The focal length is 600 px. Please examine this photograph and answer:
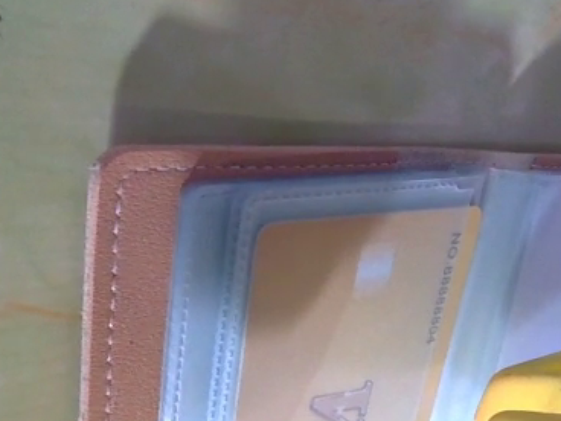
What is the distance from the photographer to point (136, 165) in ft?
0.273

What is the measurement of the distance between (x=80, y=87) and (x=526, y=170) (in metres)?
0.099

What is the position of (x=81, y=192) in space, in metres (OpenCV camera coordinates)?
(-0.028, -0.002, 0.085)

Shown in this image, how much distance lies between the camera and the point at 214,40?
90 millimetres

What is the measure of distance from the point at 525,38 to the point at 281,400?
92 mm

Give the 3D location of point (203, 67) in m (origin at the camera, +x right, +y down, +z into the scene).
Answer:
(-0.011, -0.021, 0.090)

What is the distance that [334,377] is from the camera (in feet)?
0.370

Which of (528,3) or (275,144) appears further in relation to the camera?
(528,3)

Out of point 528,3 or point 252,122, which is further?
point 528,3

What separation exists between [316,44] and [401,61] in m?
0.021

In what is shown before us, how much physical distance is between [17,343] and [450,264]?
0.272 feet

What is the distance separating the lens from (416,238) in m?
0.115

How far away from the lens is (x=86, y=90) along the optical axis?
8.1cm

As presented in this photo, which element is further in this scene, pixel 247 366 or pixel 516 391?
pixel 516 391

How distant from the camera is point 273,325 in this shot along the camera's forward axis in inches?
3.94

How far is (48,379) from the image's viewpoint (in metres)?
0.090

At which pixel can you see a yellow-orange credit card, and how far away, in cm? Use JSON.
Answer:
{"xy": [346, 325], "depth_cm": 11.0}

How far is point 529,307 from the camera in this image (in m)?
0.152
